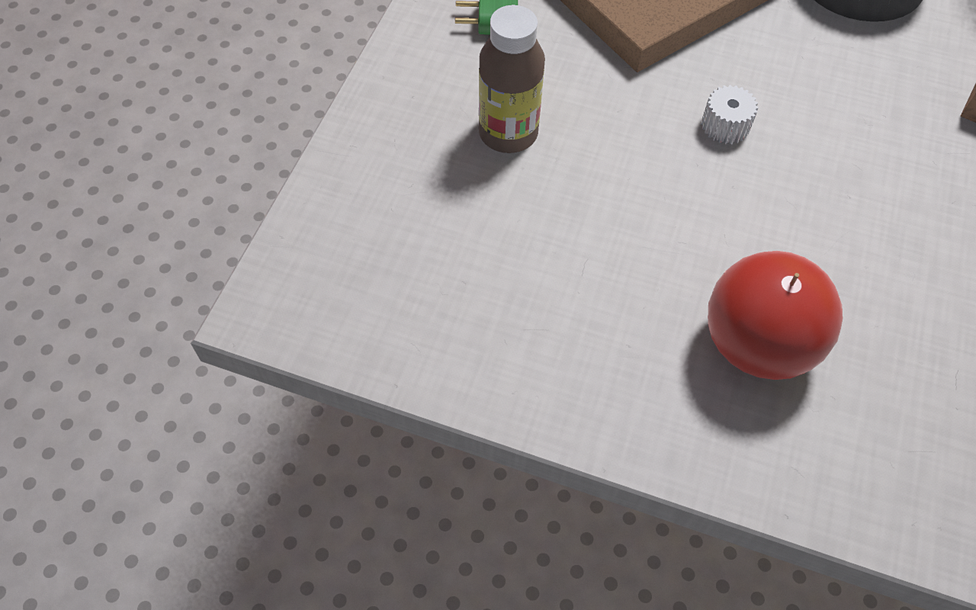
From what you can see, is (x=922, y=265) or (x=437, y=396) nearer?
(x=437, y=396)

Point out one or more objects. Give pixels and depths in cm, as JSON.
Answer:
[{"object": "bottle", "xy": [511, 81], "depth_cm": 60.0}]

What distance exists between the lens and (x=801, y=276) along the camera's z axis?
1.738ft

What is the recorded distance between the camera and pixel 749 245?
24.65 inches

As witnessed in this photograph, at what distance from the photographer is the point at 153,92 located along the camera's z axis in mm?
1682

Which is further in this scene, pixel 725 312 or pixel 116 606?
pixel 116 606

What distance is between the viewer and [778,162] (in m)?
0.663

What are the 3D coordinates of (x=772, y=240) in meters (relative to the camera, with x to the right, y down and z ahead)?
(0.195, -0.044, 0.628)

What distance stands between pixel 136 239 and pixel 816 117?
3.861 ft

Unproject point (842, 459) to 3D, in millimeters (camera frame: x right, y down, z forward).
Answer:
(212, 93, 550)

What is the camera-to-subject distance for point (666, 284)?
0.610 metres

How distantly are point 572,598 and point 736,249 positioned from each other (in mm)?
756

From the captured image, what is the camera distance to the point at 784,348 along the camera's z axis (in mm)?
524

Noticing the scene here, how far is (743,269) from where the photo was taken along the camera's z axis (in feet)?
1.780

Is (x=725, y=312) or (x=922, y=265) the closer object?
(x=725, y=312)

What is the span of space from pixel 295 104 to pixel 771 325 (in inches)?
51.78

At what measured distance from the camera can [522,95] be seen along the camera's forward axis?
0.613m

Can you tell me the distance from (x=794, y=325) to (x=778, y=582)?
852 mm
